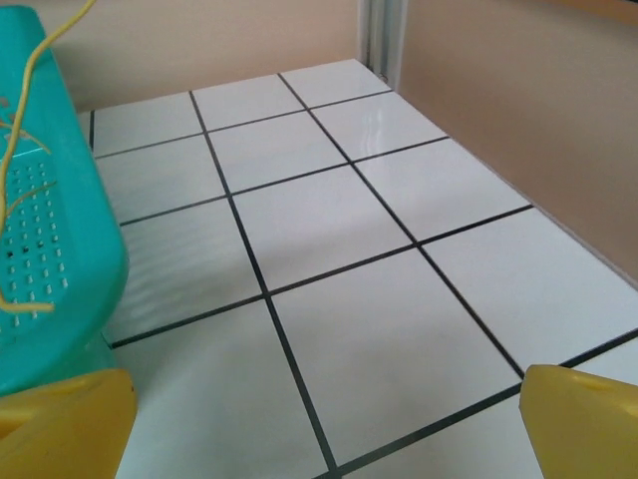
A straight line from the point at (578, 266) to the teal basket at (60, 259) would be 0.321 m long.
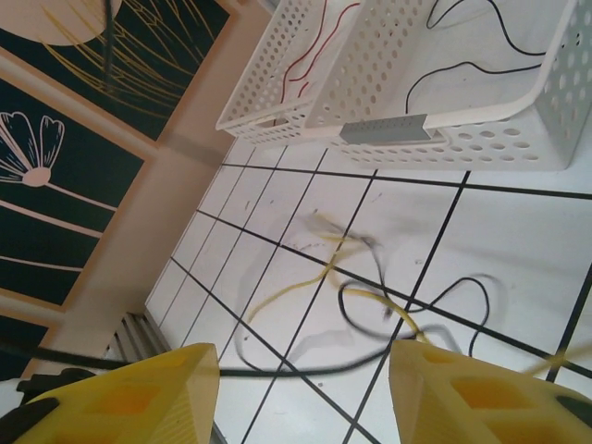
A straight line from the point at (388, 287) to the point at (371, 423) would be 0.101 m long.
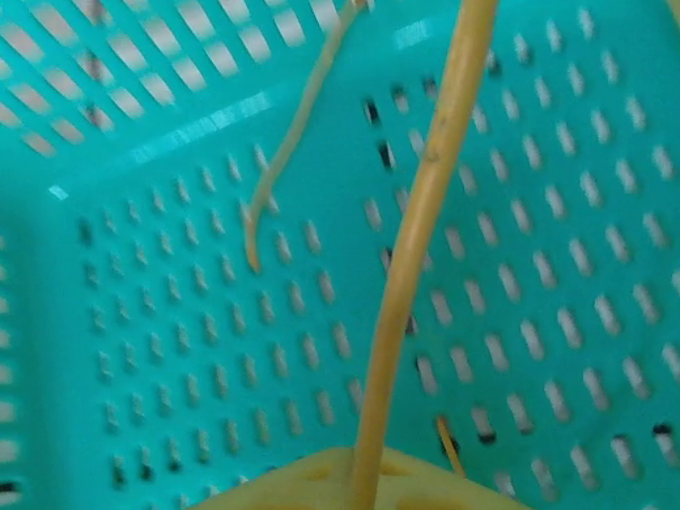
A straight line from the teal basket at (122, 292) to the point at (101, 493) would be 0.058 m long.
